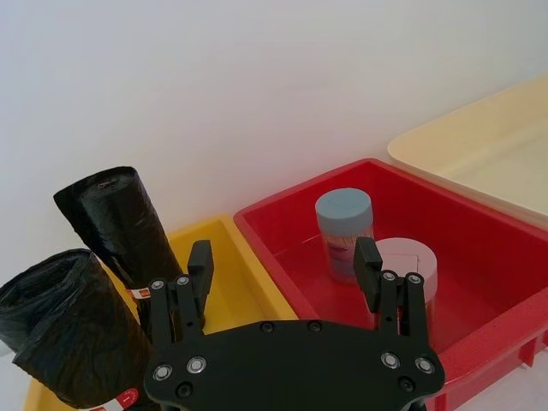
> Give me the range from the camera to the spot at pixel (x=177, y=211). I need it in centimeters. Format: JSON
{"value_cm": 37.0}
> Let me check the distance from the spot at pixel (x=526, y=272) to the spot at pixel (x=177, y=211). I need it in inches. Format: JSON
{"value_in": 12.6}
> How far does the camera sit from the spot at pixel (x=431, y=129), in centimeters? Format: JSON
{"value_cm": 43.6}
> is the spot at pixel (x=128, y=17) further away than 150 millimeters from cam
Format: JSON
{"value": true}
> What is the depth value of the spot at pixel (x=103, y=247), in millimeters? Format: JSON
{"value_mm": 215}
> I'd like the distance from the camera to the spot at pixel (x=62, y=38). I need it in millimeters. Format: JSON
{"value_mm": 269}
